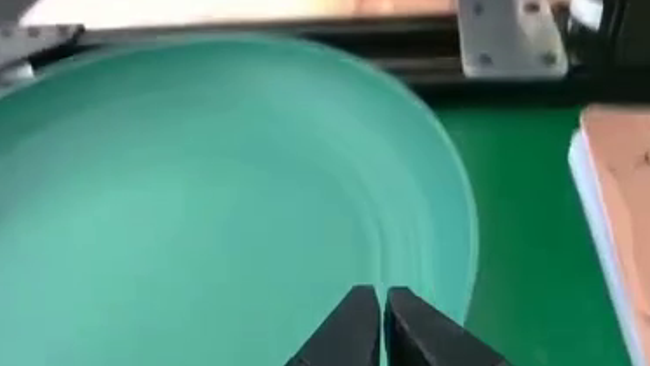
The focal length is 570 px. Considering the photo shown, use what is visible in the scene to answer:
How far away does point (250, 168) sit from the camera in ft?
0.871

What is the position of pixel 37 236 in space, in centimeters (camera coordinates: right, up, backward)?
(-13.0, -2.4, -25.4)

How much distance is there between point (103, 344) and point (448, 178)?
145 millimetres

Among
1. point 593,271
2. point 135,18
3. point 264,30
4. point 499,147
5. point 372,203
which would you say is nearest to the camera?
point 593,271

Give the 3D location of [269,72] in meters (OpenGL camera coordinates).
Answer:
(-0.027, 0.054, -0.279)

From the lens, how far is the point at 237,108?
0.923ft

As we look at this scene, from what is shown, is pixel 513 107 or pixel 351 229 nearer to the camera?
pixel 351 229

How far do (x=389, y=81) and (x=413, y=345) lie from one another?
0.183 metres

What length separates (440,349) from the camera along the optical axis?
0.076m

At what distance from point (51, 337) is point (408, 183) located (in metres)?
0.153

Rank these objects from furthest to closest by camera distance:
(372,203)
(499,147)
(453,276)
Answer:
(499,147) → (372,203) → (453,276)

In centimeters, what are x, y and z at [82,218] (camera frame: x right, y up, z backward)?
(-11.1, -1.7, -25.9)

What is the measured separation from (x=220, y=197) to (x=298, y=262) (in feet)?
0.178

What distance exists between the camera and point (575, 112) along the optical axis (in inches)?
10.91

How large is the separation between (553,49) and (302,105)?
0.131 m

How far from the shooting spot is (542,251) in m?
0.221

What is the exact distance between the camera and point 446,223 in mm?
206

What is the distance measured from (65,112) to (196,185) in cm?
8.1

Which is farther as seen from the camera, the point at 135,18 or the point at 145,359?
the point at 135,18

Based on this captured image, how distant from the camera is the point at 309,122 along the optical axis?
0.267 meters

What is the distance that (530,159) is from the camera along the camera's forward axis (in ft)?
0.847

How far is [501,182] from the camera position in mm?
250

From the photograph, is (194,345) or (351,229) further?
(351,229)
